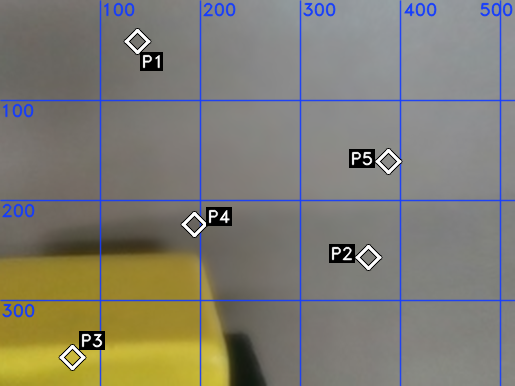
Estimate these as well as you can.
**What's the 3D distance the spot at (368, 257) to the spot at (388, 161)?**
2.4cm

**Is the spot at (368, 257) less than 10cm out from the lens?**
no

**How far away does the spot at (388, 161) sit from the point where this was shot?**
18.9cm

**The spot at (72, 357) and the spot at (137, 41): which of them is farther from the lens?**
the spot at (137, 41)

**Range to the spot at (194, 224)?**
18.6cm

